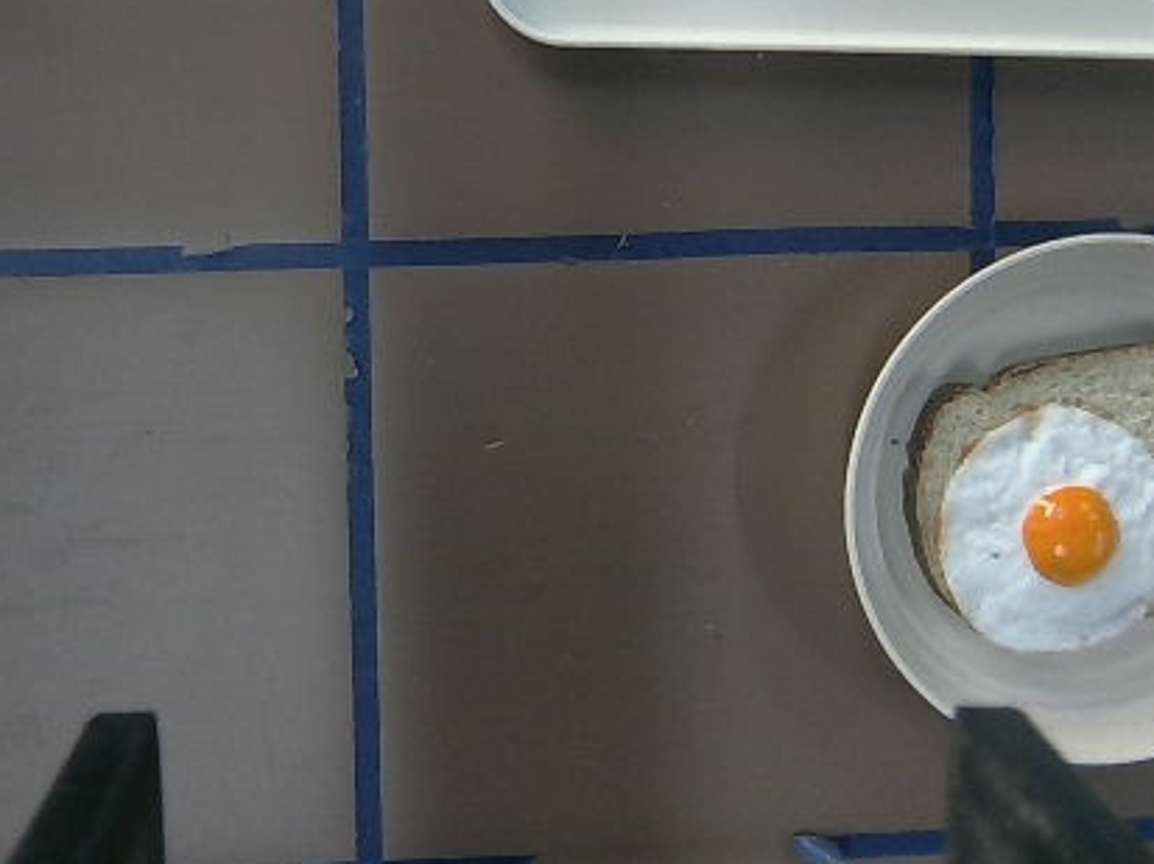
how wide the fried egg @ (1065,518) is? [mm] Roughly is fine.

Maybe 86 mm.

